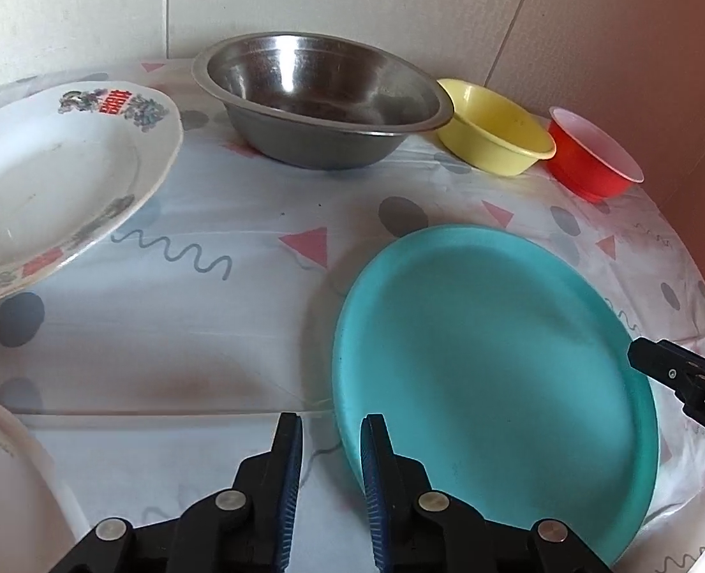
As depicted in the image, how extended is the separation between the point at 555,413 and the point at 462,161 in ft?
0.68

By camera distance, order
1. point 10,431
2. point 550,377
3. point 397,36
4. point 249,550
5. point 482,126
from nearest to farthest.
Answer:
point 249,550 < point 10,431 < point 550,377 < point 482,126 < point 397,36

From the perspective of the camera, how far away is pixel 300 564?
0.11m

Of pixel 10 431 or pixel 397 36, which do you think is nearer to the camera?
pixel 10 431

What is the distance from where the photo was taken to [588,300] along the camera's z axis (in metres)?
0.23

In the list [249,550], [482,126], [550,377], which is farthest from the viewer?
[482,126]

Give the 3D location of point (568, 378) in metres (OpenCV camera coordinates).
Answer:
(0.121, 0.048, 0.190)

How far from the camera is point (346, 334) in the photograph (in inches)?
6.47

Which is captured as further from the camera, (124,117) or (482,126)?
(482,126)

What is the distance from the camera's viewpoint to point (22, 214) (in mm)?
170

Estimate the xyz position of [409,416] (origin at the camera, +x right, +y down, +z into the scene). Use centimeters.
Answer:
(2.4, 5.3, 15.5)

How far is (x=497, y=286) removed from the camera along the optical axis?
0.21 metres

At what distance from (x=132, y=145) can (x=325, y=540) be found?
0.23 m

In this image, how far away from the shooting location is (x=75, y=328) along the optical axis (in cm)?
14.2

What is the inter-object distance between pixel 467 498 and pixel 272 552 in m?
0.10

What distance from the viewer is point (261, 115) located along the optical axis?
0.18 m

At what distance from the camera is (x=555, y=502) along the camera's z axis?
0.474 feet

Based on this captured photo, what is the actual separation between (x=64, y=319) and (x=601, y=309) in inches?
12.04

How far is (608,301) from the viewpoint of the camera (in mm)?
243

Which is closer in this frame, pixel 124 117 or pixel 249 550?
pixel 249 550

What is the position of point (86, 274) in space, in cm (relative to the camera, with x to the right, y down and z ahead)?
(-13.0, -0.9, 16.0)

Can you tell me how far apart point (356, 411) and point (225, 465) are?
2.16 inches

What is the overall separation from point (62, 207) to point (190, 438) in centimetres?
16.0
